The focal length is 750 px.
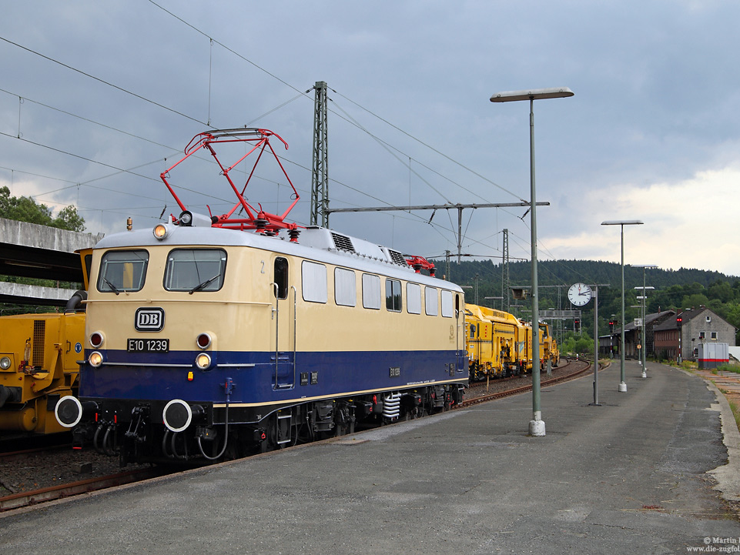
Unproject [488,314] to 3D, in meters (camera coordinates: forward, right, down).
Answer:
(38.16, 6.00, 1.87)

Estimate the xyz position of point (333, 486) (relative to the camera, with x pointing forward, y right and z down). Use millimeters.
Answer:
(8657, -418, 2407)

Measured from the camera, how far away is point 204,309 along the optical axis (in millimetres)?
10253

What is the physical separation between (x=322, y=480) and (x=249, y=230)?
485cm

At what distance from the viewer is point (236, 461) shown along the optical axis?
10.2 meters

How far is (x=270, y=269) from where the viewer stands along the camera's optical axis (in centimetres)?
1090

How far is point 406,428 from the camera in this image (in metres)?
14.6

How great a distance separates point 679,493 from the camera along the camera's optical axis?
8.75 meters

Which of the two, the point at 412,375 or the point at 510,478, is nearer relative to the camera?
the point at 510,478

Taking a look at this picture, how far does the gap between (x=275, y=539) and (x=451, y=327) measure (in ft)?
43.2

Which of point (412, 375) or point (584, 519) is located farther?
point (412, 375)

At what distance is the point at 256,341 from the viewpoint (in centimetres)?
1049

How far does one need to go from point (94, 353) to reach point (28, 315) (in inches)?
185

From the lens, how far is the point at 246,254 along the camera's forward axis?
1045 centimetres

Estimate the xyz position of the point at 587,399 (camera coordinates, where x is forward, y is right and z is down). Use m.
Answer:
(23.25, 6.70, 3.77)

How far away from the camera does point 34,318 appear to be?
46.3 feet

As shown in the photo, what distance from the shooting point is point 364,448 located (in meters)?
11.7

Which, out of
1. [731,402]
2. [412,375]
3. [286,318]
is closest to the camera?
[286,318]

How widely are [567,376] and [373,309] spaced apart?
94.9ft

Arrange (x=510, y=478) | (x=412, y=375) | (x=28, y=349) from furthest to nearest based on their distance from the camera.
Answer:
(x=412, y=375)
(x=28, y=349)
(x=510, y=478)

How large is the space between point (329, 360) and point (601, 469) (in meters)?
4.64

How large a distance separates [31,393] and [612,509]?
1055 centimetres
